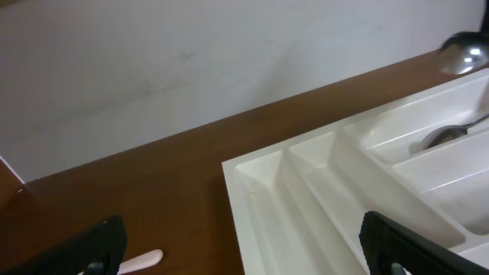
how far is the spoon @ [447, 133] away from the gripper tips
Report lengths in millimetres. Answer in a sentence.
The gap between the jaw tips and the spoon @ [447, 133] is about 391 mm.
